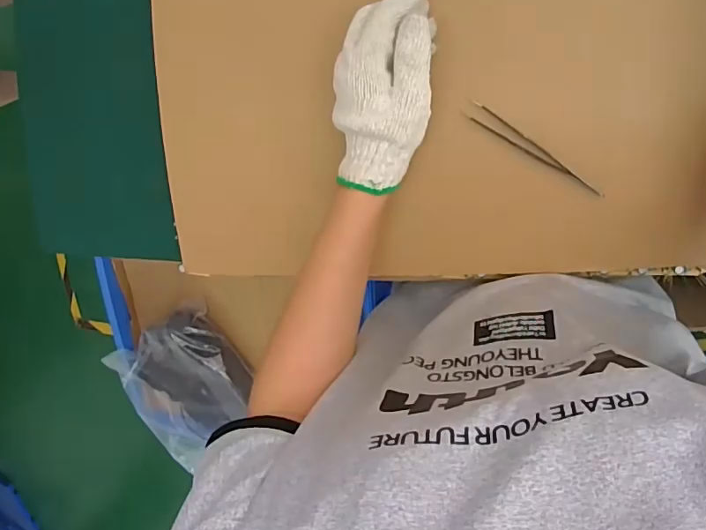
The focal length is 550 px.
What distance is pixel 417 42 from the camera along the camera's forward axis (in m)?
0.33

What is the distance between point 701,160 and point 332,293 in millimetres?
300

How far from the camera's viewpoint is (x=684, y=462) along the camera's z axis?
190 millimetres

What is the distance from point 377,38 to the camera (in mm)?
333

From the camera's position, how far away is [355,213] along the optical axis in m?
0.38

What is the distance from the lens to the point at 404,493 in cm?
23.2

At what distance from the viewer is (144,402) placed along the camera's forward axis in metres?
0.90

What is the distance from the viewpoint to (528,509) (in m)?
0.21

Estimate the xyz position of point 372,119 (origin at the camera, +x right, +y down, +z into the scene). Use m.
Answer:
(0.012, -0.096, 0.353)

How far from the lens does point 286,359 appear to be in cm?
36.4

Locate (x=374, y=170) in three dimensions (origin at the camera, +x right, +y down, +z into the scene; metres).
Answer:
(0.015, -0.065, 0.374)

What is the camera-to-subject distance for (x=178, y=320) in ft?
2.70

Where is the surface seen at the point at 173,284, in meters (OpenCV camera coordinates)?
(-0.299, 0.039, 0.877)
